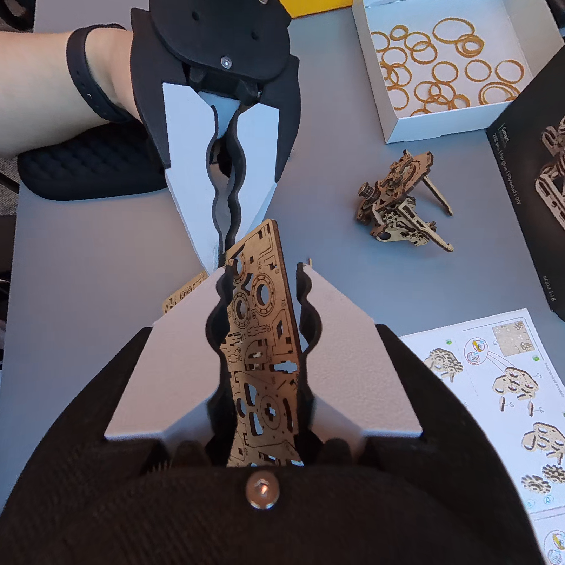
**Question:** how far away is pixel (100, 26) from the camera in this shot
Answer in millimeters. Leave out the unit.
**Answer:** 203

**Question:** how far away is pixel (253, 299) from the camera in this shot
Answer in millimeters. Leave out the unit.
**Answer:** 137

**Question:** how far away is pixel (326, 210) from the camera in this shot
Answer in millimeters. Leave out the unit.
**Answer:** 291

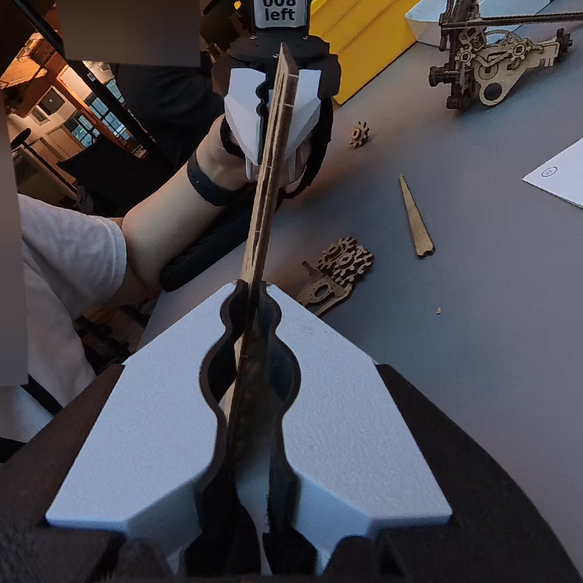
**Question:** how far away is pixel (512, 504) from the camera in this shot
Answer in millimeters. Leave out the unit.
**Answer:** 67

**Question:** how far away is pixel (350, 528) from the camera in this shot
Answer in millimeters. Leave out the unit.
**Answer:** 63

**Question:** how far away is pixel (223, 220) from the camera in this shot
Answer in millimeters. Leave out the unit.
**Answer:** 472

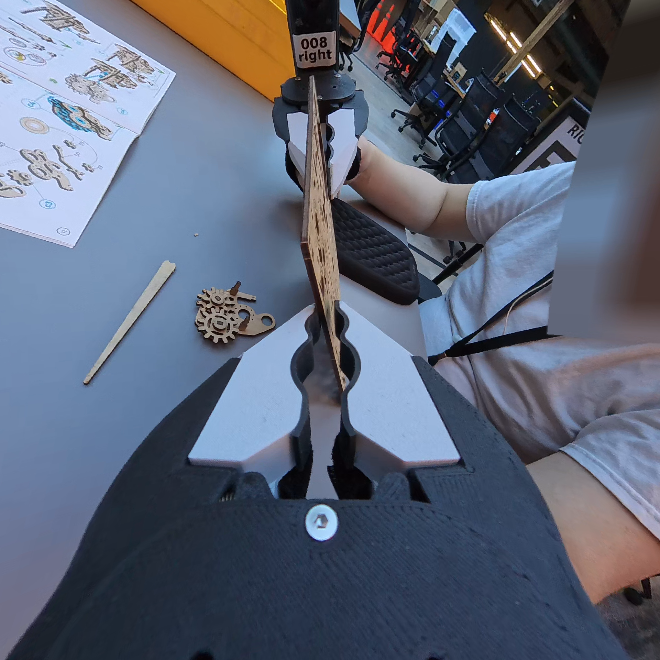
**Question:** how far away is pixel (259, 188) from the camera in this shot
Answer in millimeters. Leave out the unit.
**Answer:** 329

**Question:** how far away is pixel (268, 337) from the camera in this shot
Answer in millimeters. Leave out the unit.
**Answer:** 106

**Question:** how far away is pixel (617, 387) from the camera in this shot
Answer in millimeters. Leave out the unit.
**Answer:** 273

